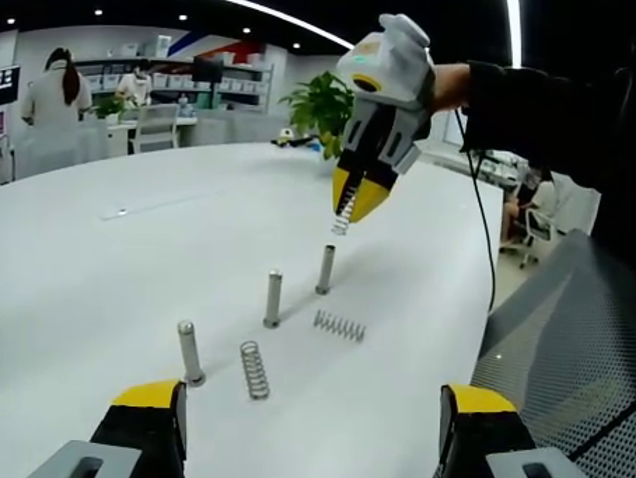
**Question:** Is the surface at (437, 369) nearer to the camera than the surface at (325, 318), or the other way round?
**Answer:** surface at (437, 369)

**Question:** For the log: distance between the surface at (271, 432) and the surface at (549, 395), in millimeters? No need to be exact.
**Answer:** 209

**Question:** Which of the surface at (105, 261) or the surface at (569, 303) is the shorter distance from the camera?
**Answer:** surface at (569, 303)

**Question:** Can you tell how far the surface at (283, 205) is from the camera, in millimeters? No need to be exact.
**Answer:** 604

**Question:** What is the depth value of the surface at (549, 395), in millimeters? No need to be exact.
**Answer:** 147

